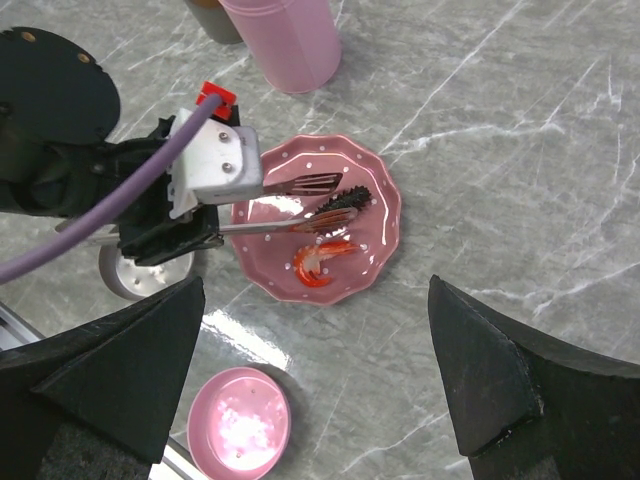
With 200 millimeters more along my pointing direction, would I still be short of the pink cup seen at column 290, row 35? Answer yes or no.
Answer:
Yes
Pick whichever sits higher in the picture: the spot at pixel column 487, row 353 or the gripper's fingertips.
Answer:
The gripper's fingertips
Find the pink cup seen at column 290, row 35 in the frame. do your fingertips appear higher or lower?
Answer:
Lower
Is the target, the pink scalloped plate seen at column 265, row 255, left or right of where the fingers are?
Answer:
Left
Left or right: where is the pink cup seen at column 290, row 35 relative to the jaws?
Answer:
Left
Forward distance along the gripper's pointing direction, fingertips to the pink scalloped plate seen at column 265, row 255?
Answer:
0.192 meters
